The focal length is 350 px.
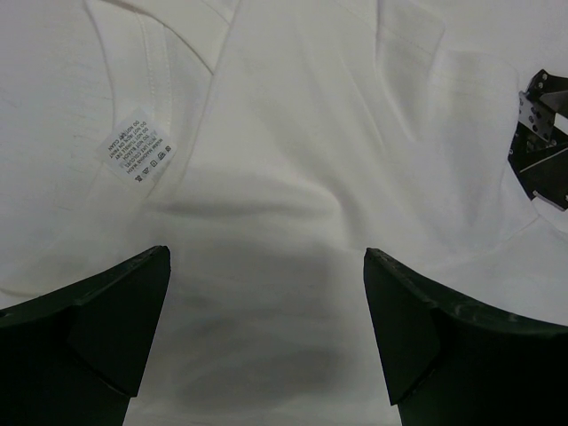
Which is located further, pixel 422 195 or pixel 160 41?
pixel 422 195

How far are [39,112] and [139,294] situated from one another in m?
0.11

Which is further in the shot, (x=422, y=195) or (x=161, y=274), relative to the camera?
(x=422, y=195)

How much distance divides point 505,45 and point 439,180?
0.268 ft

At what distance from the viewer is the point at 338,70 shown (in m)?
0.18

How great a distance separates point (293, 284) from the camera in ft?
0.59

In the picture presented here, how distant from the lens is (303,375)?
18.6 cm

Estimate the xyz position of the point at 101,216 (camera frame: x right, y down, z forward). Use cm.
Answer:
(-8.5, 0.0, 16.7)

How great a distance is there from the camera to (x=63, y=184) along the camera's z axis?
0.540 feet

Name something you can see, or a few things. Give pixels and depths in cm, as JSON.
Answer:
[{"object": "cloth", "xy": [293, 161], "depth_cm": 17.6}]

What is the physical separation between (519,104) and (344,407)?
0.633 feet

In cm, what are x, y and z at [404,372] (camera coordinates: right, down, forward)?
(3.7, 4.5, 10.1)

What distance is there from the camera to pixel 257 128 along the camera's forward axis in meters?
0.17

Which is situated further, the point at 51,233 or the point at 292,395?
the point at 292,395

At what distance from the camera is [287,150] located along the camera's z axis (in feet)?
0.57

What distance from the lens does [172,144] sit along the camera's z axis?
0.554ft

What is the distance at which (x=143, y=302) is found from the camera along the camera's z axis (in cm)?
12.2

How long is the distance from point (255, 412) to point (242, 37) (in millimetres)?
192
